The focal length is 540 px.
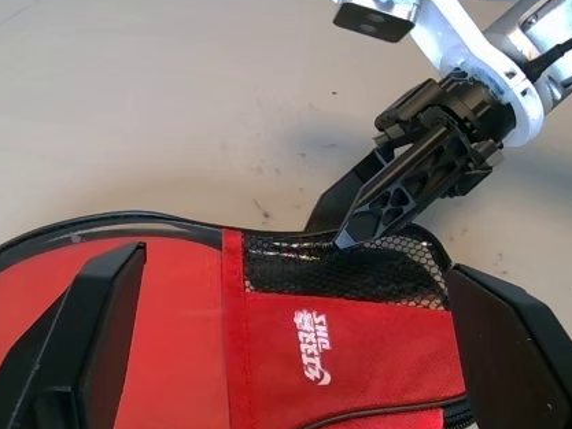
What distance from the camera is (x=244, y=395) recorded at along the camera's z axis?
0.252 meters

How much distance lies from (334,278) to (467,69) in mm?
142

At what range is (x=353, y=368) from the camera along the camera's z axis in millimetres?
264

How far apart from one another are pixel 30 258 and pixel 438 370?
0.768 feet

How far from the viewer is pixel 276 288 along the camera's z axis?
0.984ft

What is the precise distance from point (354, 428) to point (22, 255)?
210 millimetres

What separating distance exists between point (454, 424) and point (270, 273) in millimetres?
122

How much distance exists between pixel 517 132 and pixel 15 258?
0.978 feet

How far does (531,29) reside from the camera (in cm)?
32.4

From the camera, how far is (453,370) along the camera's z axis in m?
0.265

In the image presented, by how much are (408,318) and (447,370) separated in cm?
3.2

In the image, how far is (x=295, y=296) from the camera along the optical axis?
0.968 ft

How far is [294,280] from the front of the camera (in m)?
0.304

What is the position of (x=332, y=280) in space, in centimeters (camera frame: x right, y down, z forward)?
(2.6, 3.7, 30.4)

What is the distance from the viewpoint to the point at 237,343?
10.77 inches

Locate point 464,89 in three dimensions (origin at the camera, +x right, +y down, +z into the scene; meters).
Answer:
(0.098, -0.069, 0.310)

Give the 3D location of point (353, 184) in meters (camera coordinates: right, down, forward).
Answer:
(0.041, -0.018, 0.340)

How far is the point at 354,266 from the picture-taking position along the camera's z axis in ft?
1.021
